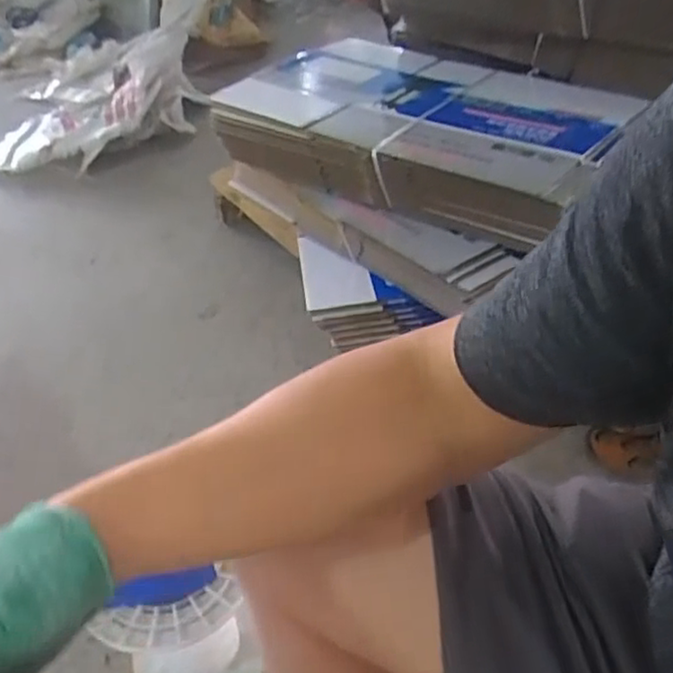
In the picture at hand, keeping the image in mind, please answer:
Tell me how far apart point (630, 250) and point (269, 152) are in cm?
85.8

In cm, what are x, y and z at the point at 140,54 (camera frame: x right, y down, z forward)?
(-55.5, -79.9, 191.7)

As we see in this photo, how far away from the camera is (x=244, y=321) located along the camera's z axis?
1.33 meters

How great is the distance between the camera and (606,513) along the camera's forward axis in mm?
472

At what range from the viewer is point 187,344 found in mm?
1309

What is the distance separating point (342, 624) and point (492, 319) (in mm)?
237

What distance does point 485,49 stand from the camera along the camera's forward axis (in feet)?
3.92

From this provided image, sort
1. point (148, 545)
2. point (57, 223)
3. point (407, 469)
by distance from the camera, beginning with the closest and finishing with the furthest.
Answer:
point (148, 545)
point (407, 469)
point (57, 223)

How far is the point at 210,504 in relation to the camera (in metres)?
0.37

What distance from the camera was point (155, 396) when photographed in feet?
4.11

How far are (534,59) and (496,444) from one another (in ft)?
3.17

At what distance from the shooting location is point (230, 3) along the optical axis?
214.0 centimetres

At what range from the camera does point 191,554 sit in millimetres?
372

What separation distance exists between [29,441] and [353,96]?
78.0cm

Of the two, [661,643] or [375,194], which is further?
[375,194]

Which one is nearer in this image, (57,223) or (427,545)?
(427,545)

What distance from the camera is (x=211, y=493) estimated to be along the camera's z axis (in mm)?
368

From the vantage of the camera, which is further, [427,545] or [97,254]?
[97,254]

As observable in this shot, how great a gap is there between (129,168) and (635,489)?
1.55 meters

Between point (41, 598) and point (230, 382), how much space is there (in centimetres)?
100.1

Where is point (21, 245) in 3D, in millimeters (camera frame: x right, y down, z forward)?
(-668, -193, 1433)

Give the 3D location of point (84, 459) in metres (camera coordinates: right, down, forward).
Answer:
(-0.422, 0.207, 1.136)

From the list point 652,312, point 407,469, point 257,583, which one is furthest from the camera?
point 257,583
